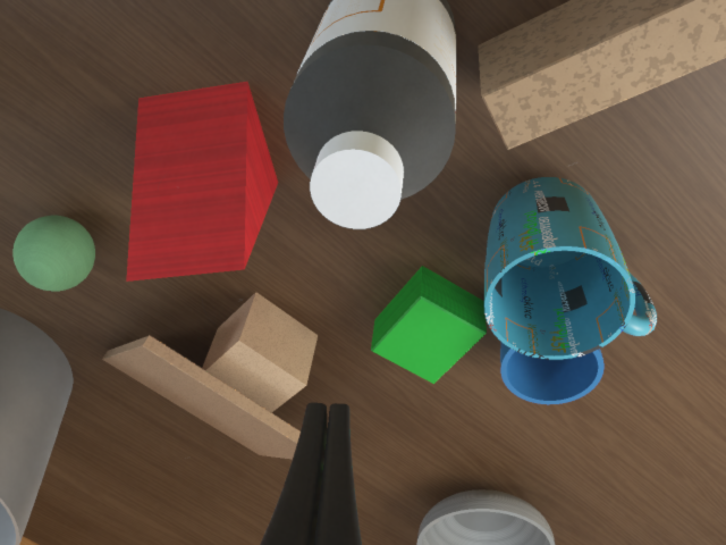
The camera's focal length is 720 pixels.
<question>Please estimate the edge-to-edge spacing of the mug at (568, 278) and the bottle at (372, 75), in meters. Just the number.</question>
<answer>0.068</answer>
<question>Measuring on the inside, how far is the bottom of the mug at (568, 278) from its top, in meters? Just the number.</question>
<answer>0.069</answer>
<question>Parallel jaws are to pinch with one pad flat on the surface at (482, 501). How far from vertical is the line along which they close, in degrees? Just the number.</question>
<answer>81</answer>
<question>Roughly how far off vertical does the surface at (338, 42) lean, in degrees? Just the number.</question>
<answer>0</answer>
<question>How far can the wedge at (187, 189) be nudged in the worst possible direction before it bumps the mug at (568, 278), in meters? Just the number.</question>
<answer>0.116</answer>
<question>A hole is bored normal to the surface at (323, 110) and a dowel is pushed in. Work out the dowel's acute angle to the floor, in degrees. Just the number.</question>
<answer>34</answer>
